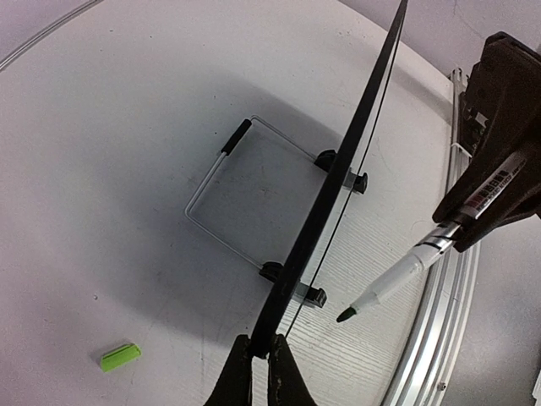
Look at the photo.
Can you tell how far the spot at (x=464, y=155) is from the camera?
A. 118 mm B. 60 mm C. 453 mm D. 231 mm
C.

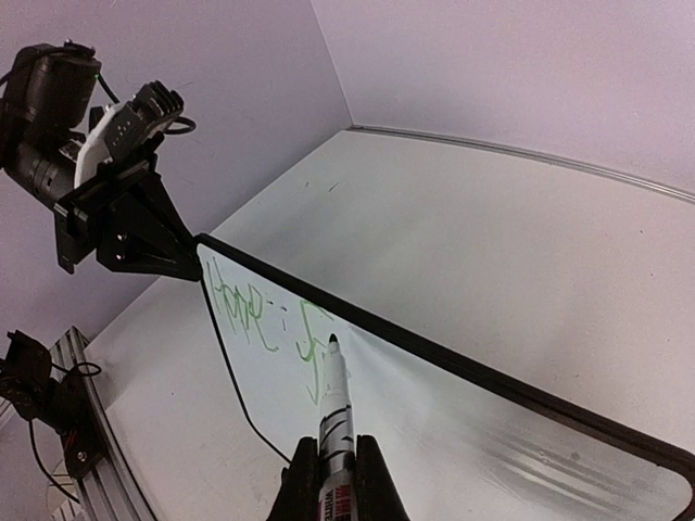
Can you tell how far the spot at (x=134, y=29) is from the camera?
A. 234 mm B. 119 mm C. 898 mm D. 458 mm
D.

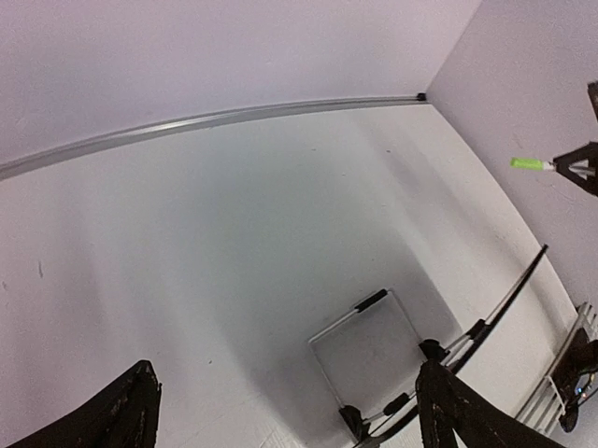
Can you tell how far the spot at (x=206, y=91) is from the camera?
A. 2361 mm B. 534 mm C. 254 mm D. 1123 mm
B.

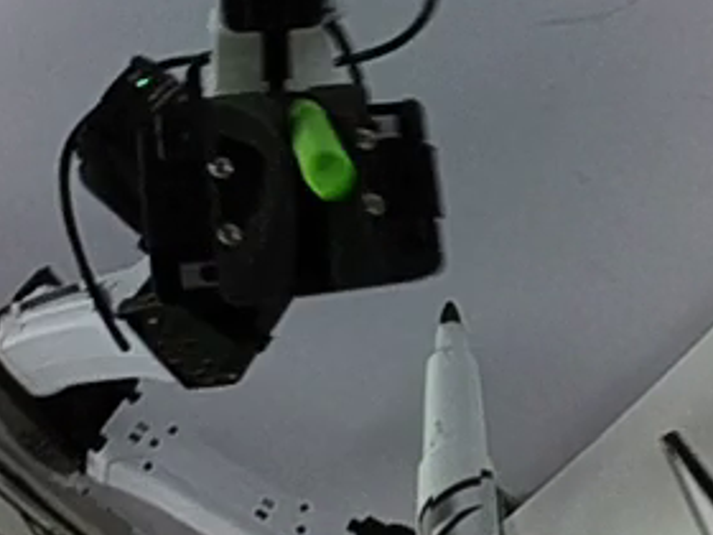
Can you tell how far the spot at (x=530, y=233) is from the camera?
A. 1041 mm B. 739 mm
B.

